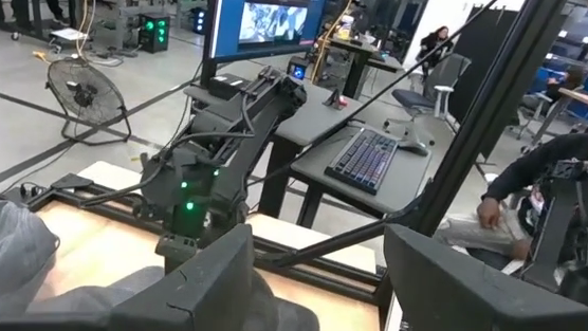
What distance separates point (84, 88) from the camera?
Approximately 240.5 cm
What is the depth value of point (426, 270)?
Approximately 7.9 cm
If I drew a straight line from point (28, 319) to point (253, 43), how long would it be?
Approximately 116.2 cm
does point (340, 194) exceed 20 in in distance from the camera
Yep
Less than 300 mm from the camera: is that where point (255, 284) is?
Nope
